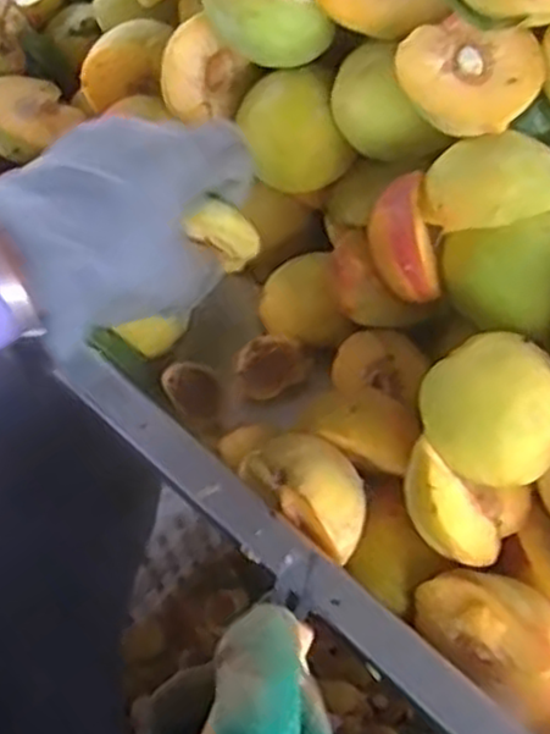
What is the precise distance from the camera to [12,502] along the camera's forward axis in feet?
1.60

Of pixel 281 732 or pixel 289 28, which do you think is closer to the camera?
pixel 281 732

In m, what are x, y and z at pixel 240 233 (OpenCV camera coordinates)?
(-0.016, -0.064, 0.410)

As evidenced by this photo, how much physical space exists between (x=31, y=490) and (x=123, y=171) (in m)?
0.21

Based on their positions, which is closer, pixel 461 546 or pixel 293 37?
pixel 461 546

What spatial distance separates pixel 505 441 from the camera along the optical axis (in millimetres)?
341

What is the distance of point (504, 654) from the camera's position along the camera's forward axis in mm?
346

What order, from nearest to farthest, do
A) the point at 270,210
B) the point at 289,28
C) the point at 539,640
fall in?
the point at 539,640 → the point at 289,28 → the point at 270,210

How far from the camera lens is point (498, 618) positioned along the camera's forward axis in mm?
342

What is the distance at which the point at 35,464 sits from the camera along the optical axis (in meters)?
0.49

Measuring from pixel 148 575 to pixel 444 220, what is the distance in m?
0.38

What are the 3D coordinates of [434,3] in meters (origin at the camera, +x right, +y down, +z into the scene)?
(0.073, -0.167, 0.394)

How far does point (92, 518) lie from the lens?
494mm

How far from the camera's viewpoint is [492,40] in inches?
14.55

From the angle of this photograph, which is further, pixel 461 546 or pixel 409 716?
pixel 409 716

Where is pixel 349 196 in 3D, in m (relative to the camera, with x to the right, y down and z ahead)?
(0.039, -0.089, 0.445)

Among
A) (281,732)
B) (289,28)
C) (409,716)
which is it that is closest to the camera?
(281,732)

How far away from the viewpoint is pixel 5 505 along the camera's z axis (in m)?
0.49

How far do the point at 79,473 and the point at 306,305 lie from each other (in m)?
0.16

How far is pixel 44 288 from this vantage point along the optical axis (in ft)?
1.11

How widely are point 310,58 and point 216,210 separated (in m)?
0.10

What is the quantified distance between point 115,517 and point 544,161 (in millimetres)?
300

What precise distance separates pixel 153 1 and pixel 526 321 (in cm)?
27.9
